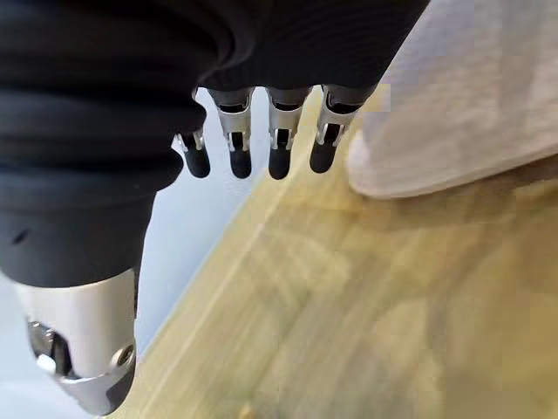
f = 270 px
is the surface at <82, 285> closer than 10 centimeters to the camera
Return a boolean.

true

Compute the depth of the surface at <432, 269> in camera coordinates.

15.1 centimeters

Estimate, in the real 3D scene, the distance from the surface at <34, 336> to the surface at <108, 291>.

2.2 centimeters

